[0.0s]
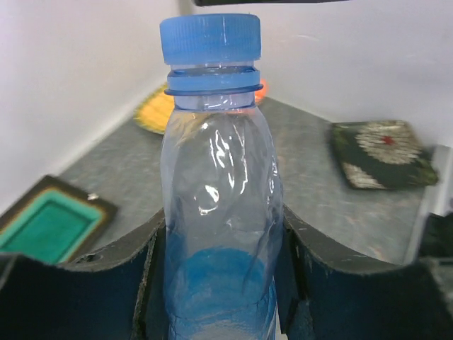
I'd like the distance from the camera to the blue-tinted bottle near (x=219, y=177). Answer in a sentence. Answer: The blue-tinted bottle near (x=219, y=177) sits 8.7 centimeters from the camera.
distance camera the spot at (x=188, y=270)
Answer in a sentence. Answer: In camera coordinates, the spot at (x=188, y=270) has a depth of 8.9 centimeters.
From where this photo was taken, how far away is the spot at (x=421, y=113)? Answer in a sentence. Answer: From where the picture was taken, the spot at (x=421, y=113) is about 63.0 centimeters away.
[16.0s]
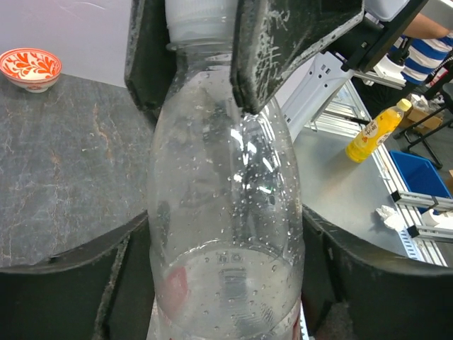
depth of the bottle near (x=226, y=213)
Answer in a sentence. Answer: From the viewpoint of this photo, the bottle near (x=226, y=213) is 8.5 centimeters away.
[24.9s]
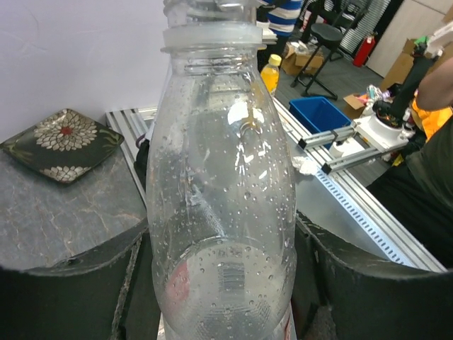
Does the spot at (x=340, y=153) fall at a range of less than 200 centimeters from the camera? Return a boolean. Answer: true
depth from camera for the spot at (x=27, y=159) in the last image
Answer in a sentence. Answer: The spot at (x=27, y=159) in the last image sits 58.8 centimeters from the camera.
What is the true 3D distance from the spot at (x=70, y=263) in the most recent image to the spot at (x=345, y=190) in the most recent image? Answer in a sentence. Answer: Between the spot at (x=70, y=263) in the most recent image and the spot at (x=345, y=190) in the most recent image, the distance is 79.6 centimeters.
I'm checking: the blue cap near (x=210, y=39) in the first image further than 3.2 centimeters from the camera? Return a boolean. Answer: true
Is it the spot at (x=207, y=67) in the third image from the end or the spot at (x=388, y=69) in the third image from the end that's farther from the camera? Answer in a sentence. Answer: Between the spot at (x=207, y=67) in the third image from the end and the spot at (x=388, y=69) in the third image from the end, the one lying at greater depth is the spot at (x=388, y=69) in the third image from the end.
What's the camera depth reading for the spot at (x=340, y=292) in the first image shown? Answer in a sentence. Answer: The distance from the camera to the spot at (x=340, y=292) in the first image shown is 5.4 centimeters.
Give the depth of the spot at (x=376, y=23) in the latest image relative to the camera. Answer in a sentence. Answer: The spot at (x=376, y=23) in the latest image is at a depth of 353.6 centimeters.
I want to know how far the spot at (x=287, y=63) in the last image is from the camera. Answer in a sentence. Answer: The camera sees the spot at (x=287, y=63) in the last image at a depth of 300.9 centimeters.
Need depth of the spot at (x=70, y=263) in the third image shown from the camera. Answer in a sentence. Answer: The image puts the spot at (x=70, y=263) in the third image shown at a depth of 7.0 centimeters.
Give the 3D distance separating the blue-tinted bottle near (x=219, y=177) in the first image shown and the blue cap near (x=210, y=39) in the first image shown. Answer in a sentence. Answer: In the real scene, the blue-tinted bottle near (x=219, y=177) in the first image shown and the blue cap near (x=210, y=39) in the first image shown are separated by 4.0 centimeters, point to point.
